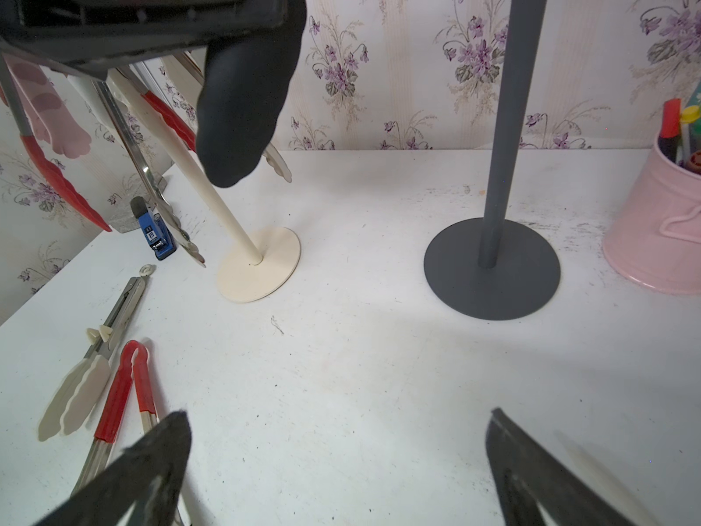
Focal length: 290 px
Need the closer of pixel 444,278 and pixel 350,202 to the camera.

pixel 444,278

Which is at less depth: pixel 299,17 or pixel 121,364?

pixel 299,17

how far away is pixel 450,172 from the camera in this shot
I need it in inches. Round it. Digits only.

19

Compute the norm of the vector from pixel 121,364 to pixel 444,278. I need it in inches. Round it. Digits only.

17

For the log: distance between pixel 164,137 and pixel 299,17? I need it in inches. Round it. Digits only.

10

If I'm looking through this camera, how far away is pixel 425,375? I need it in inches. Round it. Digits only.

12

